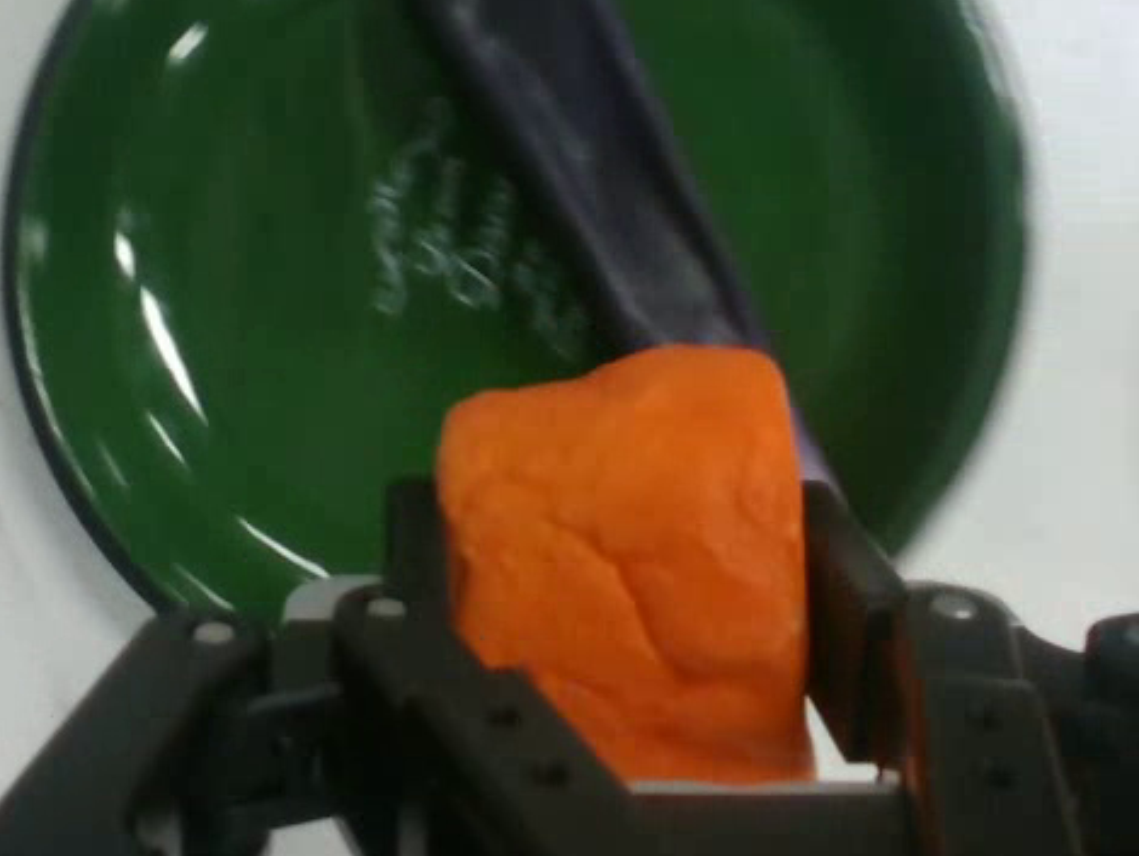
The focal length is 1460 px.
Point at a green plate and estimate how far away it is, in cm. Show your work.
Position in the image: (275, 255)
Edges: (7, 218), (1007, 105)
Apparent size = √((1007 - 7)² + (218 - 105)²) = 1006 px
Real size ≈ 22.6 cm
Depth = focal length × real size / apparent size = 1460 × 22.6 / 1006 = 32.8 cm
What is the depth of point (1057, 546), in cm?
33.0
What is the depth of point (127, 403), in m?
0.352
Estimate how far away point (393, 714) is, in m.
0.116
